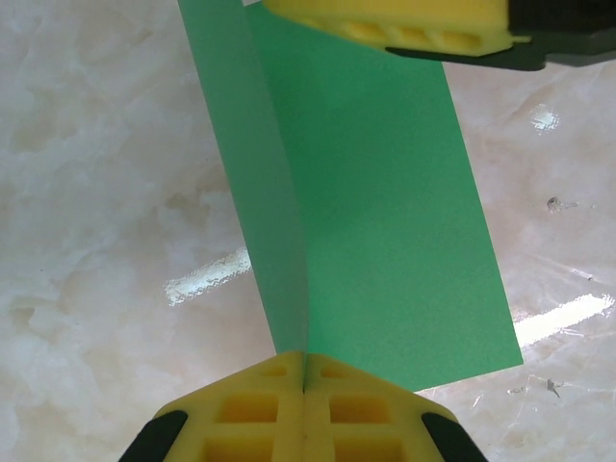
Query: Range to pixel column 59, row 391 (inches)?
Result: It's 7 inches away.
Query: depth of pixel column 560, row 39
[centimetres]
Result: It's roughly 6 centimetres from the lens.
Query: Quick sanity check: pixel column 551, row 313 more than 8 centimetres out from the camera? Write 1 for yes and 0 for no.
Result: 1
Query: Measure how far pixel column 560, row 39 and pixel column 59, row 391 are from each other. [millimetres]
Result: Estimated: 237 millimetres.
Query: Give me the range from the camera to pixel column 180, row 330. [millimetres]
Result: Estimated at 182 millimetres.
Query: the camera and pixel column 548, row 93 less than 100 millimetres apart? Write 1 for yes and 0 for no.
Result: 0
